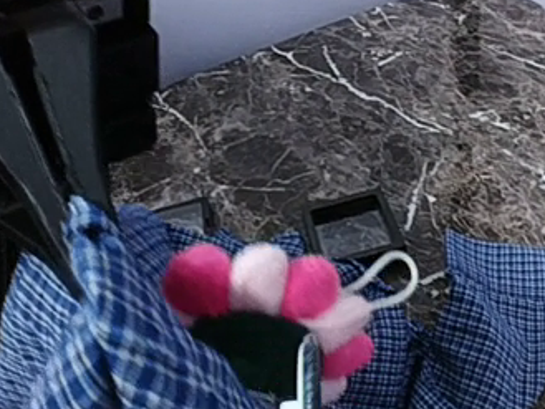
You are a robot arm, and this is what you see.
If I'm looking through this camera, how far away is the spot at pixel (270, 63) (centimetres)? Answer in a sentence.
From where the picture was taken, the spot at pixel (270, 63) is about 68.5cm away.
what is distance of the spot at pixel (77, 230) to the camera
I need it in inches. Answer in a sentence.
Looking through the camera, the spot at pixel (77, 230) is about 4.5in away.
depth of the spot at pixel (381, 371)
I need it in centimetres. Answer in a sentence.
The spot at pixel (381, 371) sits 32.2cm from the camera.
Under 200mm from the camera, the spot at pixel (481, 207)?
No.
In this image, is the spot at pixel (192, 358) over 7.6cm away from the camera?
Yes.
